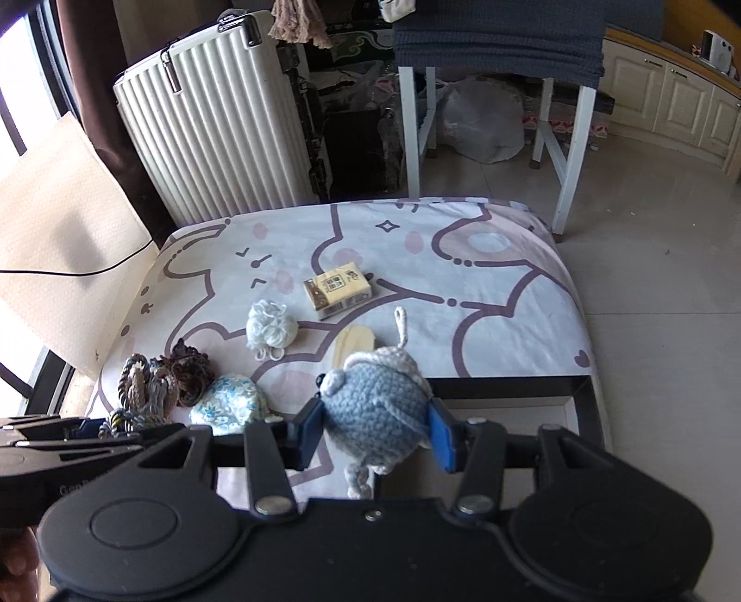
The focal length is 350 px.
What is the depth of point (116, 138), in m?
0.47
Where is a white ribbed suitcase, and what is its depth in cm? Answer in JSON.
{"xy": [217, 125], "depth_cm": 49.3}
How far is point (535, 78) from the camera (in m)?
0.85
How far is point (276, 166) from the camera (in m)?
0.57
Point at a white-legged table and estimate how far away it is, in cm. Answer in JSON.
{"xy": [499, 55], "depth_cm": 42.5}
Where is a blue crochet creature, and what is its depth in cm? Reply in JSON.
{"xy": [375, 402], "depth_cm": 12.6}
